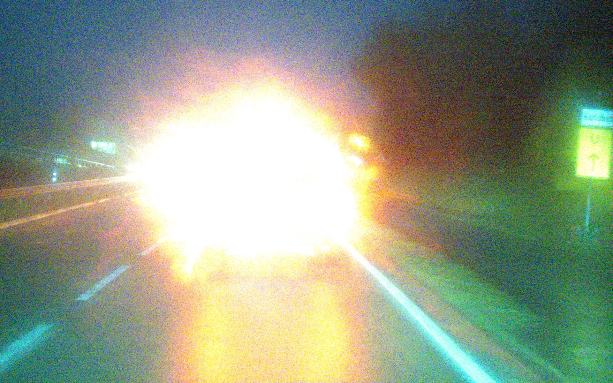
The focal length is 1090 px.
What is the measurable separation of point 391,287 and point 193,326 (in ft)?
13.3

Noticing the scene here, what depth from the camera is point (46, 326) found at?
9.55 metres

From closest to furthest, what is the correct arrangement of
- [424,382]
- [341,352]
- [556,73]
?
[424,382] → [341,352] → [556,73]

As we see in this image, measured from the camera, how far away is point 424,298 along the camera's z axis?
11519 mm

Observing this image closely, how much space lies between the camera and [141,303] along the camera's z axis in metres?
11.1

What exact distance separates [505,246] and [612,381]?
13006mm

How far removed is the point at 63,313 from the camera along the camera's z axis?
1008cm

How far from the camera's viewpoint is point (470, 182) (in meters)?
41.4

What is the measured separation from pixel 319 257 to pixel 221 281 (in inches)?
55.0

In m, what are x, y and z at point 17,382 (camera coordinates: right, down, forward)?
(-1.89, 1.27, 7.19)

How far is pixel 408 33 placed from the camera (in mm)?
56846

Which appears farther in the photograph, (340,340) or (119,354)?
(340,340)

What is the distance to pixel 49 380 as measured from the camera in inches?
288

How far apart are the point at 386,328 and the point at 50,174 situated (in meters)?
26.3

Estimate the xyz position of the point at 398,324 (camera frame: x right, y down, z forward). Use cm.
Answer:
(87, 125, 1002)

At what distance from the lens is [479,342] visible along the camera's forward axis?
8941 mm

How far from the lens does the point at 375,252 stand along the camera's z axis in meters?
17.7

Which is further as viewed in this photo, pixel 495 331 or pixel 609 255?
pixel 609 255

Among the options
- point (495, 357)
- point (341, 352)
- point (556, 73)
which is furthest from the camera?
point (556, 73)

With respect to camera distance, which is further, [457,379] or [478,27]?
[478,27]

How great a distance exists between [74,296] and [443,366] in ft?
16.8

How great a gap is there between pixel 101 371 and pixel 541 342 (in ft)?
10.8

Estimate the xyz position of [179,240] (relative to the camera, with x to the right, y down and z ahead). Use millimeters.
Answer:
(-1640, 690, 14368)
